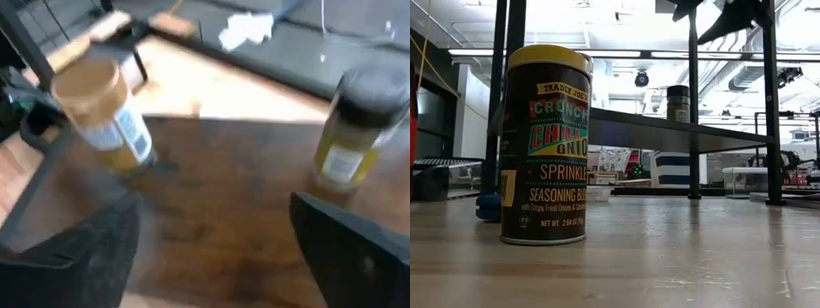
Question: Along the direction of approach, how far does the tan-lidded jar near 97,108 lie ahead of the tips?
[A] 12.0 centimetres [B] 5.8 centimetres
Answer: [A]

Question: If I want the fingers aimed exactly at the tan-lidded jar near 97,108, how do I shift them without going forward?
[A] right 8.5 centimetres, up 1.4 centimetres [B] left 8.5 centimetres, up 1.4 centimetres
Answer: [B]

